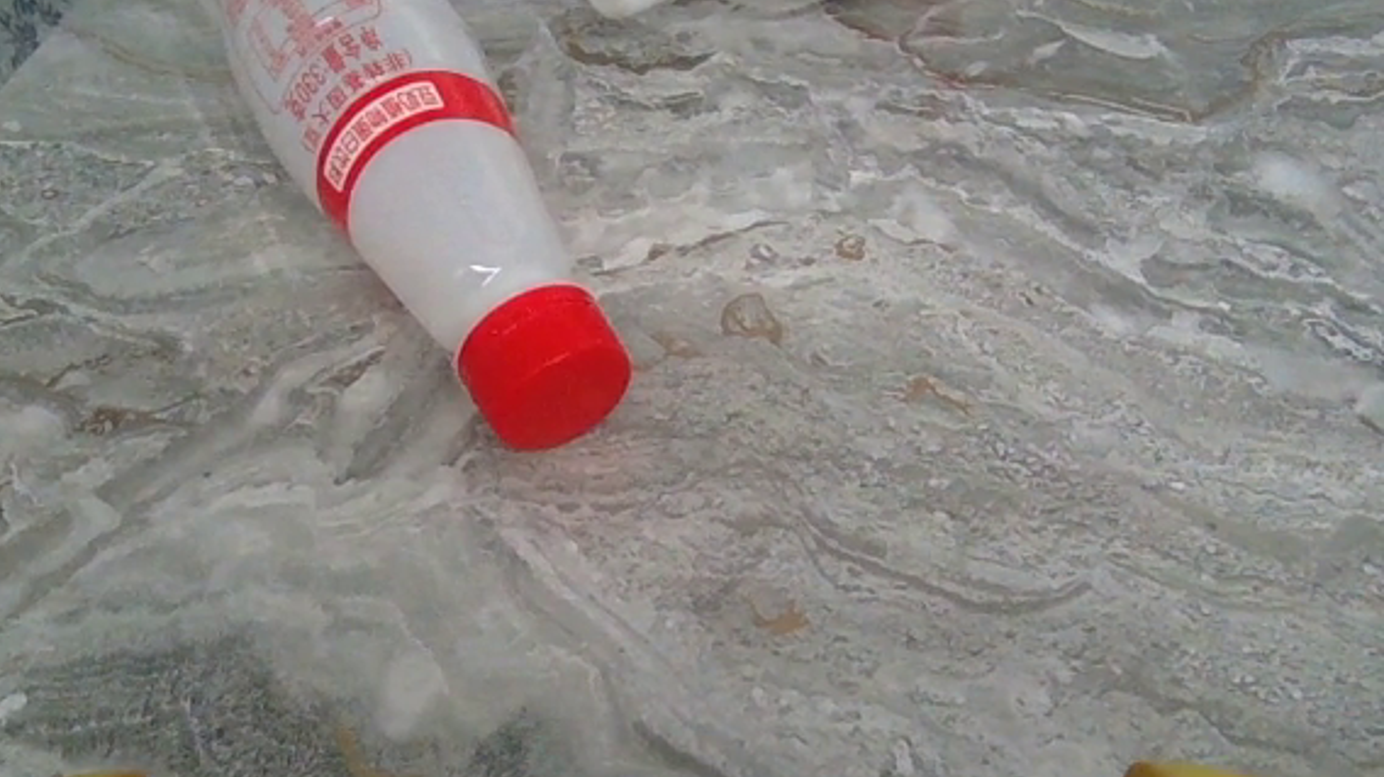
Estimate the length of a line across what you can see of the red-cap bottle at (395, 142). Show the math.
True size ≈ 4.7 cm
Endpoints: (306, 192), (498, 87)
Size in pixels = √((498 - 306)² + (192 - 87)²) = 219 px
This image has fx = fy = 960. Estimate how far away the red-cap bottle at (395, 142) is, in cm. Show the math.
Depth = focal length · true size / size in pixels = 960 · 4.7 / 219 = 20.6 cm
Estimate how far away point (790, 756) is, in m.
0.155
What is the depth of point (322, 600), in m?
0.178
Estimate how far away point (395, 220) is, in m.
0.191
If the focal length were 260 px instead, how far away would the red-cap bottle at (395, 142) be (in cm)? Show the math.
Depth = focal length · true size / size in pixels = 260 · 4.7 / 219 = 5.6 cm
